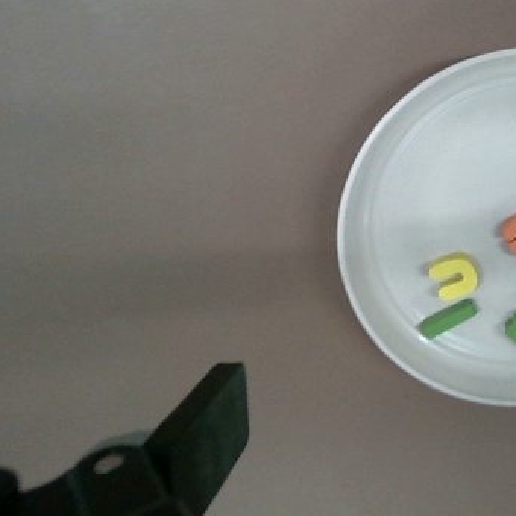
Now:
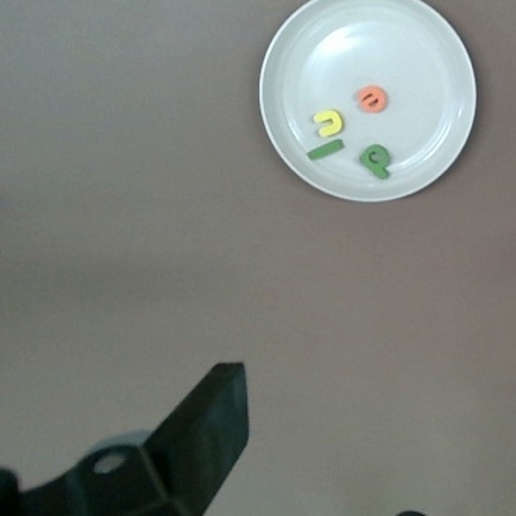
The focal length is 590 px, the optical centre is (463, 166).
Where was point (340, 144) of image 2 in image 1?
[472, 308]
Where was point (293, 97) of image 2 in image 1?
[392, 237]
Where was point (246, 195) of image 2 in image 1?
[315, 388]
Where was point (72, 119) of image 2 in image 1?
[13, 285]
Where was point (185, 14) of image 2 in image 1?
[195, 102]
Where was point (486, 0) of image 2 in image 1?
out of view
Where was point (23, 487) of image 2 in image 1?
on the gripper
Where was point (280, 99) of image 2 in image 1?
[370, 243]
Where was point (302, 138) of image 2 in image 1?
[408, 302]
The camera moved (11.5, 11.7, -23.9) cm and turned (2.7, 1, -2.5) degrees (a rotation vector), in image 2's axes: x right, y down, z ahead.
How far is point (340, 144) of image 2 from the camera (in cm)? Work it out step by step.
In image 1: (472, 308)
Lens distortion: small
Without the rotation = (472, 308) rotated by (-2.7, -1, 2.5) degrees = (455, 338)
Disparity in y = 338 - 144 = 194 px
Pixels from centre = 338 - 166 = 172 px
Depth = (focal length × move down - pixels from centre × move ahead) / disparity = (590 × 11.7 - 172 × (-23.9)) / 194 = (6903 - (-4110.8)) / 194 = 11013.8 / 194 = 56.8 cm
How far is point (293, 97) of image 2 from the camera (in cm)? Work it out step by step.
In image 1: (392, 237)
Lens distortion: small
Without the rotation = (392, 237) rotated by (-2.7, -1, 2.5) degrees = (377, 262)
Disparity in y = 262 - 97 = 165 px
Pixels from centre = 262 - 166 = 96 px
Depth = (focal length × move down - pixels from centre × move ahead) / disparity = (590 × 11.7 - 96 × (-23.9)) / 165 = (6903 - (-2294.4)) / 165 = 9197.4 / 165 = 55.7 cm
